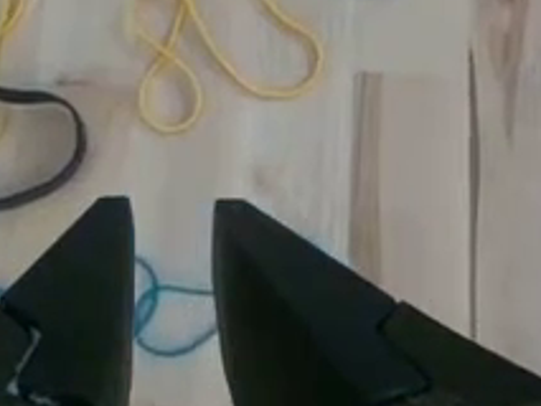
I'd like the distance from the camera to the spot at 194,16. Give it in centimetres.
34.0 centimetres.
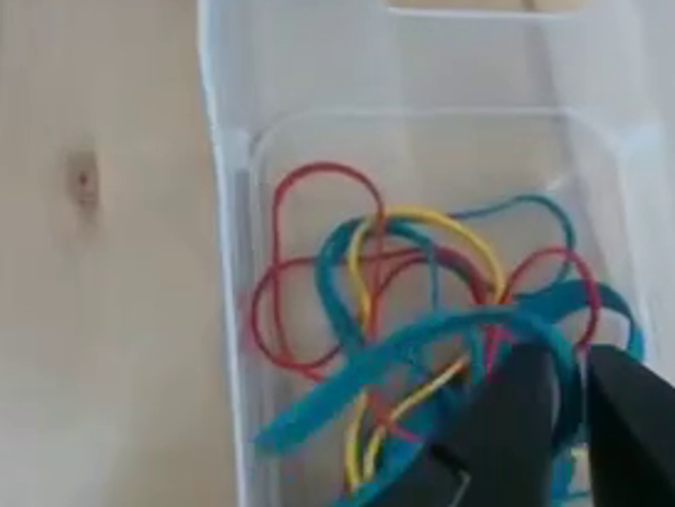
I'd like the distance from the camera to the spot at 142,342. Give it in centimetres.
22.8 centimetres.
